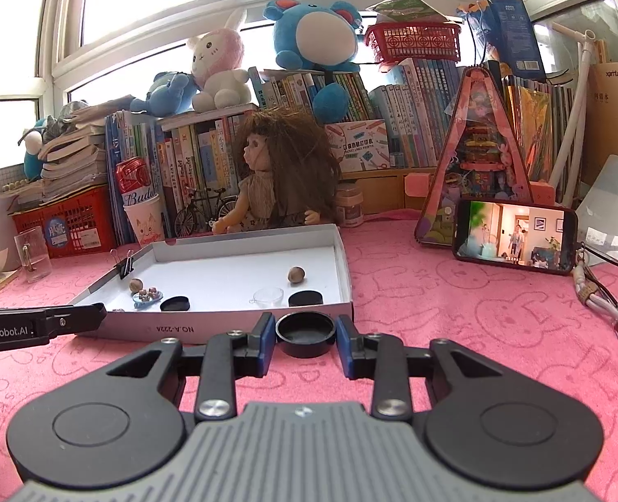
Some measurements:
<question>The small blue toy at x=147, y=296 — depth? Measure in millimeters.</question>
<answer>It's roughly 315 mm from the lens.</answer>
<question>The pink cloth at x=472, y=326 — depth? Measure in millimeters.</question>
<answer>It's roughly 229 mm from the lens.</answer>
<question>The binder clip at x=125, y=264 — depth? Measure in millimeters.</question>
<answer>It's roughly 371 mm from the lens.</answer>
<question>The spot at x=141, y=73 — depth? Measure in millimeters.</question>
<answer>It's roughly 679 mm from the lens.</answer>
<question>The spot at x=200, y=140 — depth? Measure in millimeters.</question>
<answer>It's roughly 583 mm from the lens.</answer>
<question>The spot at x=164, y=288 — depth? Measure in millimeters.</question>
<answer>It's roughly 361 mm from the lens.</answer>
